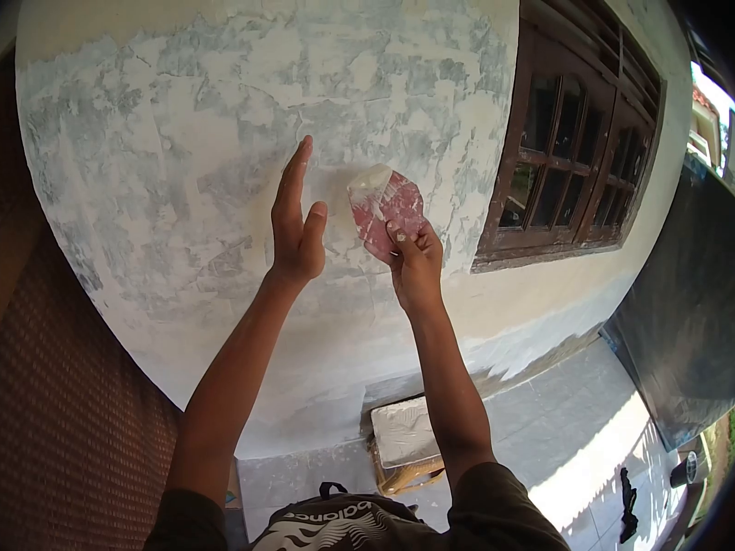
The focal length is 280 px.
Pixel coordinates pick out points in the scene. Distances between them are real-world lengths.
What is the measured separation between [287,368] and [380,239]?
0.548 metres

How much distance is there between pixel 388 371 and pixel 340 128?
78.0cm

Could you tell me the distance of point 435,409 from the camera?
36.1 cm

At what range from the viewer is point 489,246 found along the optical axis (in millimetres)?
708

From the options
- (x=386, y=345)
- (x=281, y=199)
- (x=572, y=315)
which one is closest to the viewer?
(x=281, y=199)

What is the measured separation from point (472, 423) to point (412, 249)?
0.254 m

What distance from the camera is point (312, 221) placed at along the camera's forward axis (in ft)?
0.856

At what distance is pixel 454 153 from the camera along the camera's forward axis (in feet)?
1.545

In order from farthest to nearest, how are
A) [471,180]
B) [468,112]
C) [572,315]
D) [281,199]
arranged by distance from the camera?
[572,315] > [471,180] > [468,112] > [281,199]

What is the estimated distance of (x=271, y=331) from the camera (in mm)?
308

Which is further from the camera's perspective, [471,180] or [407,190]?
[471,180]

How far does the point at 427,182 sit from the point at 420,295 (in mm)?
254

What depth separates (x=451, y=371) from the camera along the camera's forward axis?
34.9 cm

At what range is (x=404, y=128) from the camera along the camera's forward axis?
412mm

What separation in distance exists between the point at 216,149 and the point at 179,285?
0.283m

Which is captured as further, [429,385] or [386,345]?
[386,345]

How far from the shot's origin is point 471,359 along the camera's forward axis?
106.7 centimetres

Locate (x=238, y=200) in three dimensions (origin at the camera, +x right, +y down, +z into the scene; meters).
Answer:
(-0.203, -0.122, 0.405)

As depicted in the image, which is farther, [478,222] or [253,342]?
[478,222]

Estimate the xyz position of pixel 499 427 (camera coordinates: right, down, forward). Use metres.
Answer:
(0.874, 0.955, 1.472)

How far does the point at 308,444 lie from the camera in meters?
1.265

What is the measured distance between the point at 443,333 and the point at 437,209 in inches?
11.23

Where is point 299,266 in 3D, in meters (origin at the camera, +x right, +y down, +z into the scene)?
(-0.071, -0.010, 0.289)
